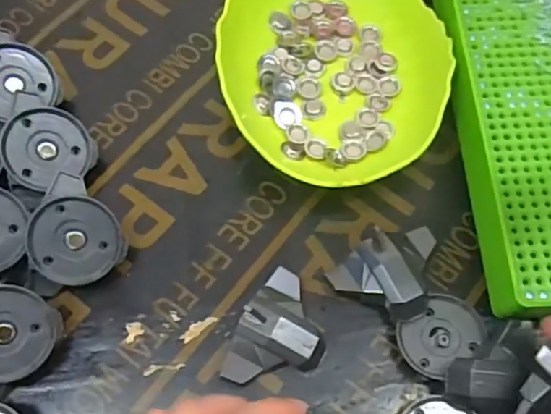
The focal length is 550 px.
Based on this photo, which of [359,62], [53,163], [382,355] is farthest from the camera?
[359,62]

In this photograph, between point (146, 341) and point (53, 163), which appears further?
point (53, 163)

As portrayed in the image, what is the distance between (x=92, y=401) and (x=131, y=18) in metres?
0.230

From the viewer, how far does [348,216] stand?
29.4 centimetres

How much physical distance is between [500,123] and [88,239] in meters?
0.229

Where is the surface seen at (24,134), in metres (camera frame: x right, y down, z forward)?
(-0.127, -0.036, 0.286)

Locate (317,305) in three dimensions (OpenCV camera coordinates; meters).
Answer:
(0.021, 0.050, 0.272)

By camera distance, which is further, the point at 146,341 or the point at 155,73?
the point at 155,73

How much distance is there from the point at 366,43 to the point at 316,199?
10.6 centimetres

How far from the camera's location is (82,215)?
0.887 ft

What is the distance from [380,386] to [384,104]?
0.520ft

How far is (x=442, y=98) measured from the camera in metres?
0.287

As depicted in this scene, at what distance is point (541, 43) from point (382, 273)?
0.598ft

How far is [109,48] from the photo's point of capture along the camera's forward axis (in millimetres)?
342

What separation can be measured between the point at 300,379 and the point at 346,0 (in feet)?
0.760

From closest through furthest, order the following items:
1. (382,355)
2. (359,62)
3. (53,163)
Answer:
(382,355), (53,163), (359,62)

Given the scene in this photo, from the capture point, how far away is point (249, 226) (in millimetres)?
290

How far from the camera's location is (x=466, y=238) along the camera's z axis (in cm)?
28.6

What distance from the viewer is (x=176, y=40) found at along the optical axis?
0.345 meters

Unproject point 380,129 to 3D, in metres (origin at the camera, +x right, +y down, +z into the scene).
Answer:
(0.059, -0.043, 0.307)

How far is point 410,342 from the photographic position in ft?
0.838

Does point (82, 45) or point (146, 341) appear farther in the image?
point (82, 45)

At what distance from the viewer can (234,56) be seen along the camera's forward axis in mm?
310
